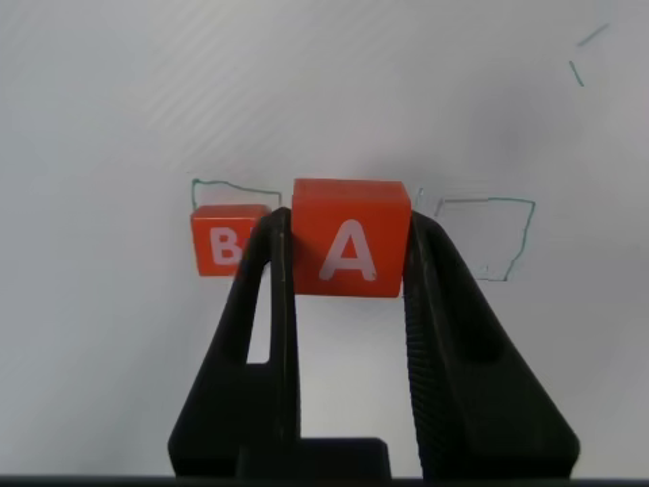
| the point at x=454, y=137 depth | 18.2 centimetres |
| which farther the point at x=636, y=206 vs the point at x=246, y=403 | The point at x=636, y=206 |
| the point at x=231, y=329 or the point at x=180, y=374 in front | The point at x=231, y=329 |
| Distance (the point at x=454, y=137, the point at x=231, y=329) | 13.5 centimetres |
